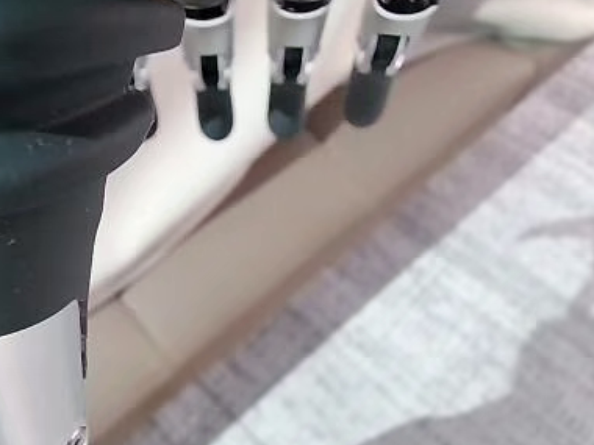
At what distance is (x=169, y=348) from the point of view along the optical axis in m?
0.363

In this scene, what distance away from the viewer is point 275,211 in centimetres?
41.5

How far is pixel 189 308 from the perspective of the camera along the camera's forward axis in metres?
0.373

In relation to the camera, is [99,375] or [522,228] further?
[522,228]

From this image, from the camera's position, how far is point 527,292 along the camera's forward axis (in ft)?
2.212

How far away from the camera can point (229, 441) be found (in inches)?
21.48

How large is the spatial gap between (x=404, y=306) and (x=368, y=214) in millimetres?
233

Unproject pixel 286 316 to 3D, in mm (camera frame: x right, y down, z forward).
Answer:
(-12, 119, 623)

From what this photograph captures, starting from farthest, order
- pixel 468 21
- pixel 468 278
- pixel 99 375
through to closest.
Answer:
1. pixel 468 278
2. pixel 468 21
3. pixel 99 375

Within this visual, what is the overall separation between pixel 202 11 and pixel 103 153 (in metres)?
0.089

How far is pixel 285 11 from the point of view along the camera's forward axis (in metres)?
0.144

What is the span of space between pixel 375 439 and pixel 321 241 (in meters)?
0.278

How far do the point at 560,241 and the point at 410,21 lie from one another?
2.114ft

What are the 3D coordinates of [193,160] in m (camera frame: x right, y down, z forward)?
(-0.073, -0.044, 0.343)

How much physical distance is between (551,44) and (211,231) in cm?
39.1

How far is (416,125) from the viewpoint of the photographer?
19.02 inches

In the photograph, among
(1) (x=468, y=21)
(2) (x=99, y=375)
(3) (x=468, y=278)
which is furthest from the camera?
(3) (x=468, y=278)

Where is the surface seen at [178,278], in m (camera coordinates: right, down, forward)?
(-0.091, 0.044, 0.373)

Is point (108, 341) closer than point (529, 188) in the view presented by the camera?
Yes

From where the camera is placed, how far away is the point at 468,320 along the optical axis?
0.648m

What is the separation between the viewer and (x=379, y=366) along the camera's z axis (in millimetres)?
608

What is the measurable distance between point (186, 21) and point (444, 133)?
1.303 ft
